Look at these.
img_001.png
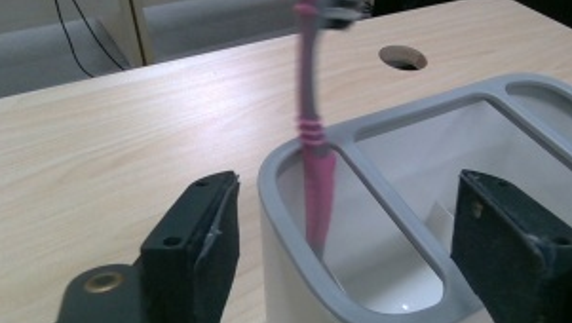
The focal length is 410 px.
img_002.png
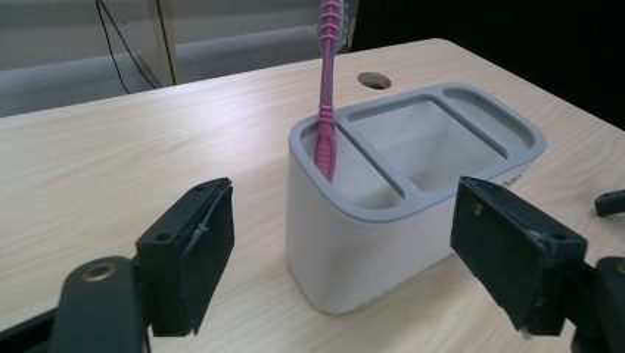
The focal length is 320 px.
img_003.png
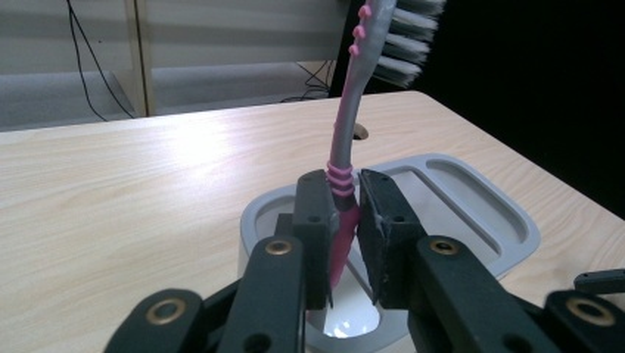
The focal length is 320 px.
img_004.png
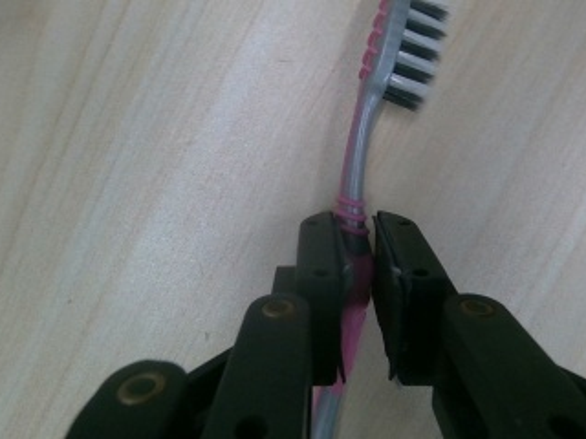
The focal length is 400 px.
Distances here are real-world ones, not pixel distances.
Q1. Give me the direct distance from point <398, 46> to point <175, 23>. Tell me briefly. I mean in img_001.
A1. About 153.2 cm, straight-line.

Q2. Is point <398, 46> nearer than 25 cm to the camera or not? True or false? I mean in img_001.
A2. False.

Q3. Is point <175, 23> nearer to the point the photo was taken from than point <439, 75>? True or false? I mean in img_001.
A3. False.

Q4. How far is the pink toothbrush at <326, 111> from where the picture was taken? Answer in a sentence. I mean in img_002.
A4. That's 17.3 cm.

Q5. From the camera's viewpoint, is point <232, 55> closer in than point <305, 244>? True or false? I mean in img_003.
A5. False.

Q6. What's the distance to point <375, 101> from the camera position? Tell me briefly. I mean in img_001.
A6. Somewhere near 35.8 cm.

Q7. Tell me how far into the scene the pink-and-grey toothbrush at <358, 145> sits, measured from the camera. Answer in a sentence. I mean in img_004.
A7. The pink-and-grey toothbrush at <358, 145> sits about 10.9 cm away.

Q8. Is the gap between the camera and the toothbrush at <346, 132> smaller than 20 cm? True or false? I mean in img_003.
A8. True.

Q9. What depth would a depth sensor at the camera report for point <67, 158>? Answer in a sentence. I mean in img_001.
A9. The depth is 29.3 cm.

